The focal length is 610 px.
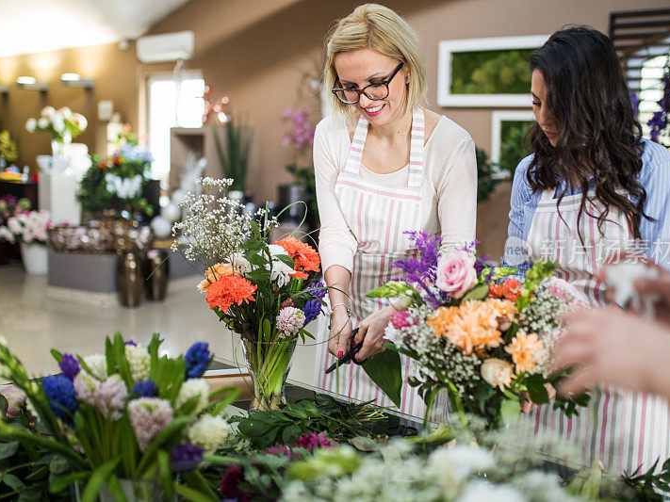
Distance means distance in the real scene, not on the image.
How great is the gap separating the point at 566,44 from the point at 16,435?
1317mm

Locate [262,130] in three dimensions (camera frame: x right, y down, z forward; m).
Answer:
(-0.81, -1.35, 6.87)

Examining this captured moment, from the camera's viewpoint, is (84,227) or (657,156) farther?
(84,227)

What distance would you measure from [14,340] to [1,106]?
8.09m

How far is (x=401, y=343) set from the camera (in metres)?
0.93

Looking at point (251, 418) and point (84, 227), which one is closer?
point (251, 418)

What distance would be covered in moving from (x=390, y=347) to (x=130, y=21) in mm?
7749

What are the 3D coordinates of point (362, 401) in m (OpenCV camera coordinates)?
(0.06, 0.32, 1.32)

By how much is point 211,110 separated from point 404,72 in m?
5.68

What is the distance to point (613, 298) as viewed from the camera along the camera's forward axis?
693 millimetres

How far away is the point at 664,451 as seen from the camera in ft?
4.52

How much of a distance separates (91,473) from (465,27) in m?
5.24

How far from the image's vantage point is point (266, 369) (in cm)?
133

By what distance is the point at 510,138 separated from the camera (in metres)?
5.01

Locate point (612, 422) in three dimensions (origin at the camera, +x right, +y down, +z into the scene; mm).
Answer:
(528, 327, 1165)

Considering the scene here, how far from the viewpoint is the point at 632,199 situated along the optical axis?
4.65 ft

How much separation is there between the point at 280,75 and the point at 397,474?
6.44 meters

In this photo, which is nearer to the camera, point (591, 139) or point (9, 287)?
point (591, 139)

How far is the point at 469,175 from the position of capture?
1.62m

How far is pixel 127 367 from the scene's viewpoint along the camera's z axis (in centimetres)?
86

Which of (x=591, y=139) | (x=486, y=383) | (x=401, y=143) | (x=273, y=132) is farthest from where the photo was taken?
(x=273, y=132)

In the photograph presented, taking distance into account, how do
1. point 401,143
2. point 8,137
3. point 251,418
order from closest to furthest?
point 251,418, point 401,143, point 8,137

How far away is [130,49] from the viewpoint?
8163 mm
